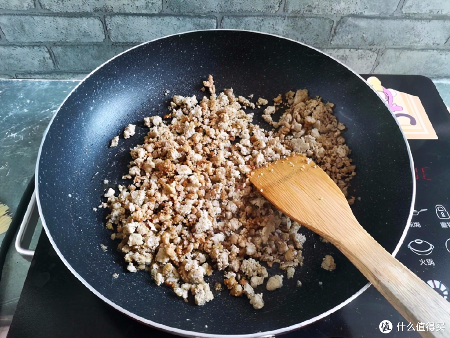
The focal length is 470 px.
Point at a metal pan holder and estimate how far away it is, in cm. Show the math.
Location: (28, 229)
Edge pixels: (22, 256), (35, 190)
Span in pixels = √((35 - 22)² + (256 - 190)²) = 67 px
Real span ≈ 5.6 cm
Depth = focal length · real span / span in pixels = 470 · 5.6 / 67 = 39.3 cm
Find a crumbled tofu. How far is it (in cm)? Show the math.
Location: (218, 192)
Edge pixels: (128, 267), (328, 102)
Span in pixels = √((328 - 128)² + (267 - 102)²) = 259 px
Real span ≈ 22.9 cm
Depth = focal length · real span / span in pixels = 470 · 22.9 / 259 = 41.6 cm
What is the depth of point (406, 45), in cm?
56.1
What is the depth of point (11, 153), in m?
0.459
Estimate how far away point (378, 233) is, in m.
0.389
